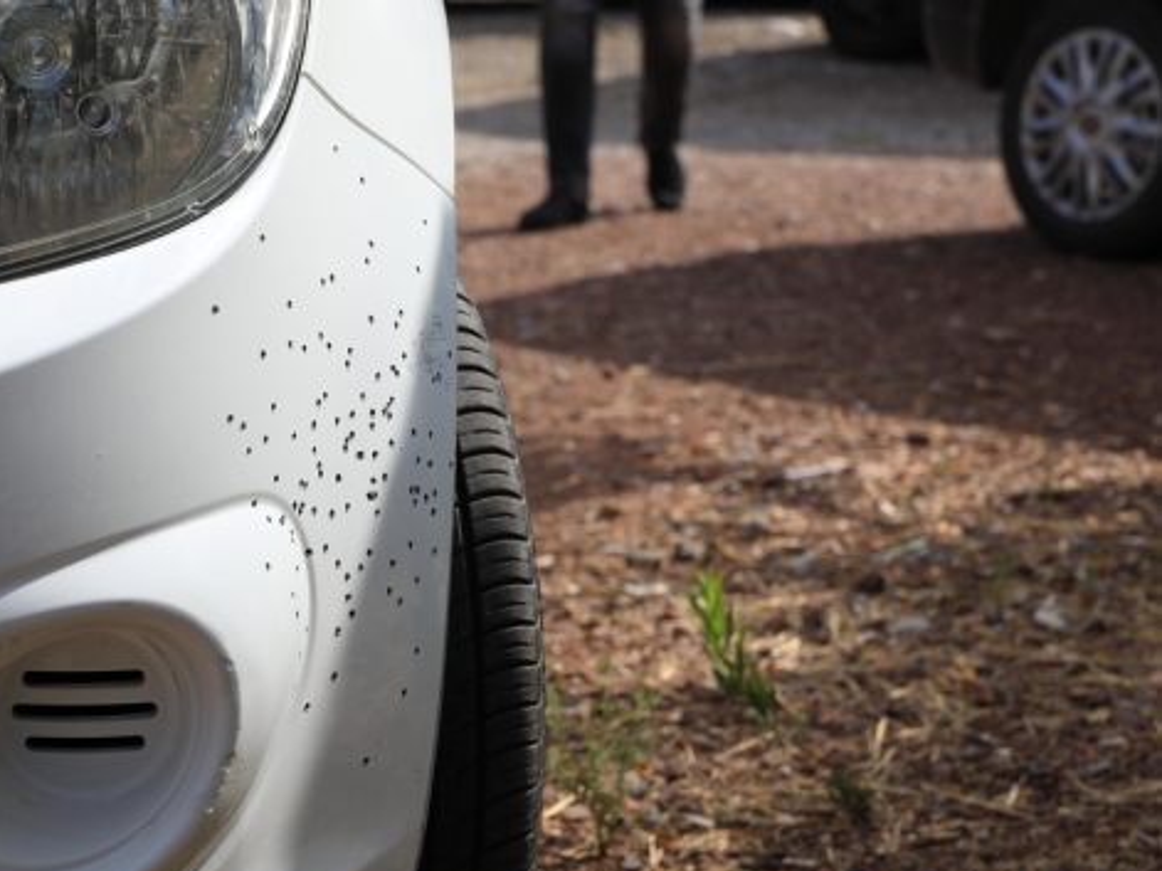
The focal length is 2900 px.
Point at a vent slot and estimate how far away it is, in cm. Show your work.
Location: (87, 711)
Edge pixels: (16, 714), (159, 709)
Size in pixels = √((159 − 16)² + (714 − 709)²) = 143 px
Real size ≈ 7.2 cm
Depth = focal length × real size ÷ size in pixels = 2900 × 7.2 ÷ 143 = 146.0 cm
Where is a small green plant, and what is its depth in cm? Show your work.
Location: (600, 748)
Edge pixels: (595, 847), (608, 662)
Size in pixels = √((608 − 595)² + (847 − 662)²) = 185 px
Real size ≈ 14.0 cm
Depth = focal length × real size ÷ size in pixels = 2900 × 14.0 ÷ 185 = 219.5 cm
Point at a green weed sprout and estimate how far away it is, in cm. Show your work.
Location: (731, 652)
Edge pixels: (696, 576), (768, 729)
Size in pixels = √((768 − 696)² + (729 − 576)²) = 169 px
Real size ≈ 12.8 cm
Depth = focal length × real size ÷ size in pixels = 2900 × 12.8 ÷ 169 = 219.6 cm
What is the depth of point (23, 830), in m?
1.438
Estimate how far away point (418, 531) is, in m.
1.525
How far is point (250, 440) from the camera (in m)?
1.447
